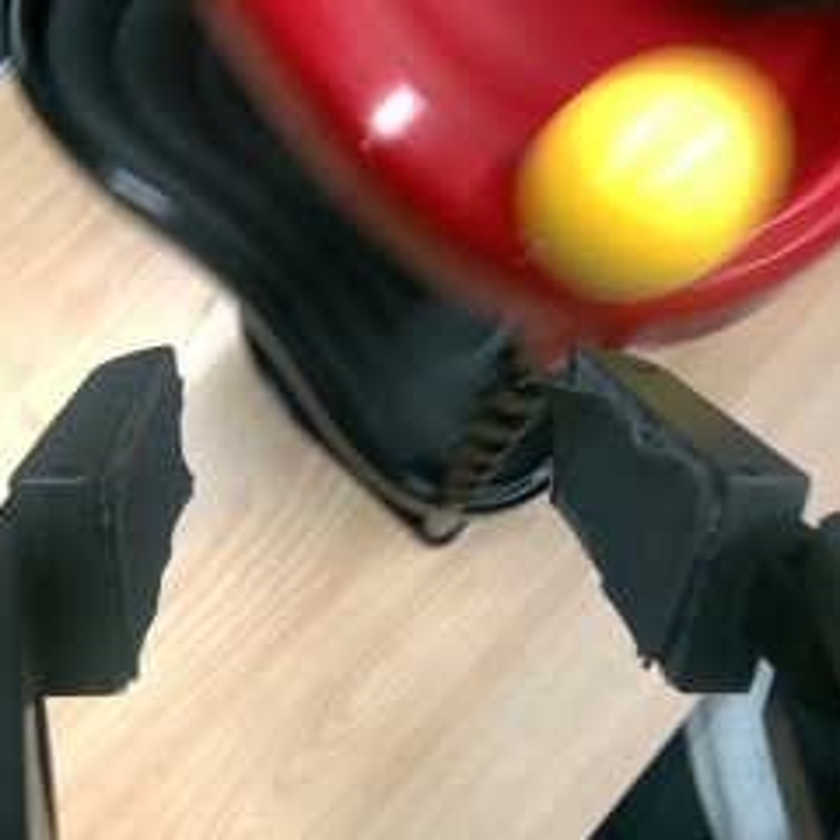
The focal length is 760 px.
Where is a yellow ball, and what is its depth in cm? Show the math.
Location: (656, 169)
Opposite edges: (576, 95), (732, 251)
Size in the image = √((732 − 576)² + (251 − 95)²) = 221 px
True size ≈ 2.8 cm
Distance = focal length × true size ÷ size in the image = 760 × 2.8 ÷ 221 = 9.6 cm
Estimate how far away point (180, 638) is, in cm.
42.5
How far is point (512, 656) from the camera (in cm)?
41.1
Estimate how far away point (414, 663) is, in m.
0.413
